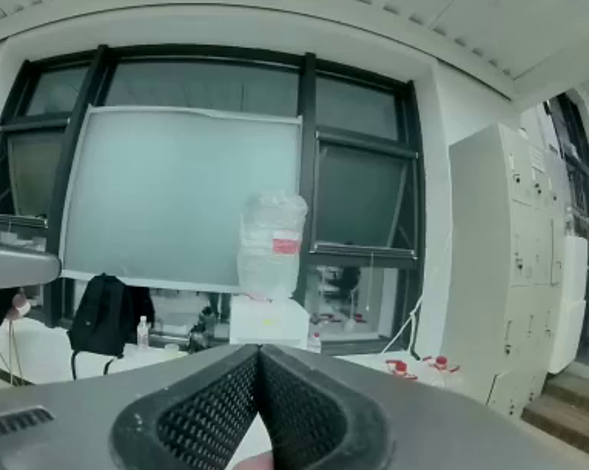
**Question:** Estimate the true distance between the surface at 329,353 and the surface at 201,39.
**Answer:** About 2.50 meters.

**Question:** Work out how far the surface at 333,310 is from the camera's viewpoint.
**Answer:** About 1.71 meters.

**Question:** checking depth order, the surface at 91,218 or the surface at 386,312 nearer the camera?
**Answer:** The surface at 91,218.

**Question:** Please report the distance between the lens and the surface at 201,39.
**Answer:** About 1.39 meters.

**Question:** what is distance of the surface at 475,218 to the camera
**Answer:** About 1.25 meters.

